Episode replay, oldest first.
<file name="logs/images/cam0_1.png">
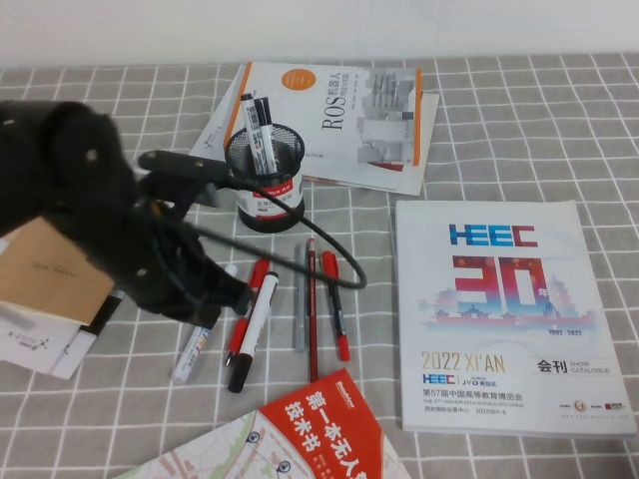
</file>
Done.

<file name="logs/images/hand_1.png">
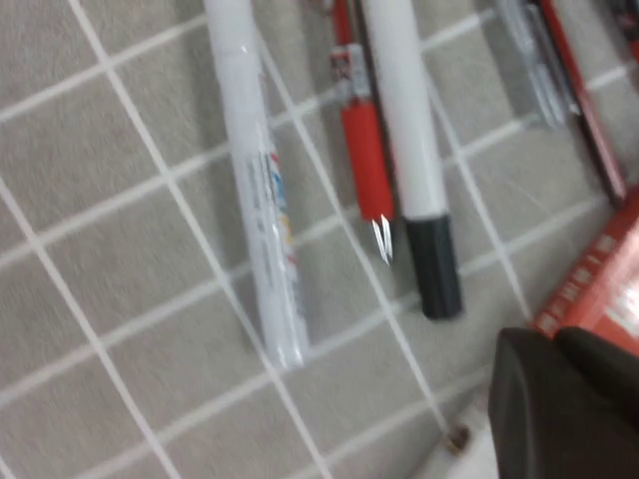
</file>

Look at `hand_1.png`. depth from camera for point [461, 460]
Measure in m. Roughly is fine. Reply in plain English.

Close to 0.22 meters.

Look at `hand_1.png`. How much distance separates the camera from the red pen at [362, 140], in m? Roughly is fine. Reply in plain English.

Somewhere near 0.20 meters.

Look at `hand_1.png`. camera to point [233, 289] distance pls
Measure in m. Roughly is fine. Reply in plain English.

It's 0.21 meters away.

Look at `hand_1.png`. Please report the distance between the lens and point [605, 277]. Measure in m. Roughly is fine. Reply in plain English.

0.21 meters.

